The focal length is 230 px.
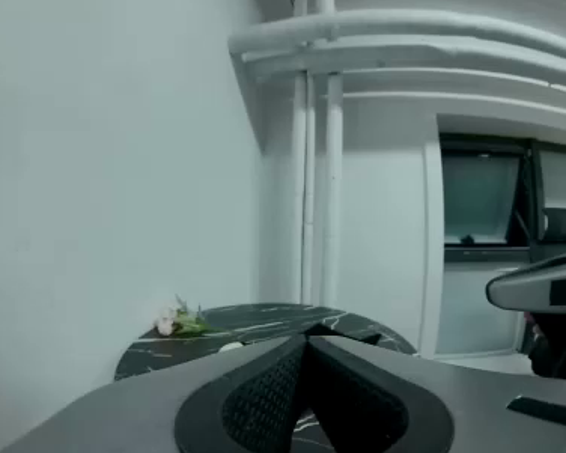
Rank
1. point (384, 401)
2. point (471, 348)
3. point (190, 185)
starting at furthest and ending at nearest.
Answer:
1. point (471, 348)
2. point (190, 185)
3. point (384, 401)

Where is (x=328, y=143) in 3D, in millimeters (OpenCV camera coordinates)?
(237, -435, 1136)

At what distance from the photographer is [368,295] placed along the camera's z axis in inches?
47.95

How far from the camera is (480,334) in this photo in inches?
49.26

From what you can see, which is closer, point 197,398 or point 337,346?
point 197,398

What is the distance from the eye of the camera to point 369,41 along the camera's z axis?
0.90 meters

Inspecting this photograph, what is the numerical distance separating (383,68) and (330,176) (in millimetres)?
726

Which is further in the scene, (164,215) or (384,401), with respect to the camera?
(164,215)

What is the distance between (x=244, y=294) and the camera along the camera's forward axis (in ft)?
4.11

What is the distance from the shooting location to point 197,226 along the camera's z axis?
89.3 centimetres

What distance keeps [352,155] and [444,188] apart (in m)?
0.76

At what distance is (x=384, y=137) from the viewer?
1.21 m

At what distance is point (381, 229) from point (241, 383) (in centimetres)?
127.3

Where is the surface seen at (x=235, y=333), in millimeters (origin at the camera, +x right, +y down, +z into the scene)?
(-153, 340, 680)

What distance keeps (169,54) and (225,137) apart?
0.45 m

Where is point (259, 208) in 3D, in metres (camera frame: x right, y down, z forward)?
(-0.147, -0.113, 1.418)

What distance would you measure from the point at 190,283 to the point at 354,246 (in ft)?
2.84

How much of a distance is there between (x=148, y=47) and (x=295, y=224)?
37.82 inches

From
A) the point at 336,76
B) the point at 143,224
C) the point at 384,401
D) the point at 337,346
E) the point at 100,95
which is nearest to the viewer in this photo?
the point at 384,401

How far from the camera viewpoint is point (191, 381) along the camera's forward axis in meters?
0.07

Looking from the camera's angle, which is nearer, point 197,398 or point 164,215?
point 197,398

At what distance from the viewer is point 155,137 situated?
0.66 m

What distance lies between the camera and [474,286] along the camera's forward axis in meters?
1.27
